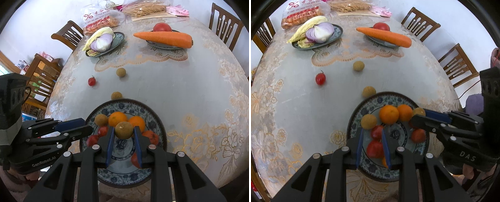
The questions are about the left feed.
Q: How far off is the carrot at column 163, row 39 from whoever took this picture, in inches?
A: Roughly 7.8 inches
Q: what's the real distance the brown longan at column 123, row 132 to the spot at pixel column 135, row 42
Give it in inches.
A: Roughly 12.4 inches
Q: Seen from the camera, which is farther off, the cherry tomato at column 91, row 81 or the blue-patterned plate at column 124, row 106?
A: The cherry tomato
